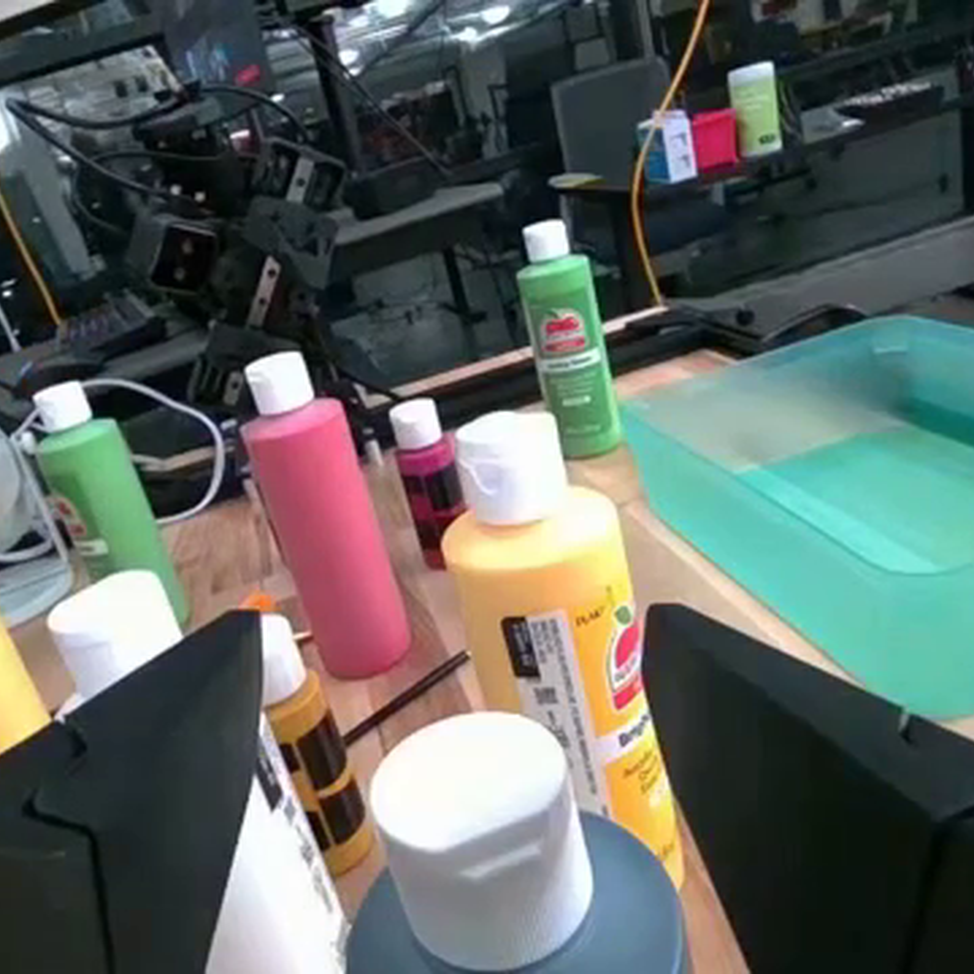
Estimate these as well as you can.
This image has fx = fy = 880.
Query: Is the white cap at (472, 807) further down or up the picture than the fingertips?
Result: Down
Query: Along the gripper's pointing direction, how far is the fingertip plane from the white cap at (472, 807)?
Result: Approx. 0.005 m
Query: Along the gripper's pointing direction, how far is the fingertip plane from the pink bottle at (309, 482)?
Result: Approx. 0.283 m
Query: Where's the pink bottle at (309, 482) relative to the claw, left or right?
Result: Left
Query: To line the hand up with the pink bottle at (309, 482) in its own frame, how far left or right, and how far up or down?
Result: 0.047 m left / 0.085 m down
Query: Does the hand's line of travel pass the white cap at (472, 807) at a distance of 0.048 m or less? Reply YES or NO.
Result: YES
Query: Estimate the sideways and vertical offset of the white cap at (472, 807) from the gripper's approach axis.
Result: 0.002 m right / 0.031 m down
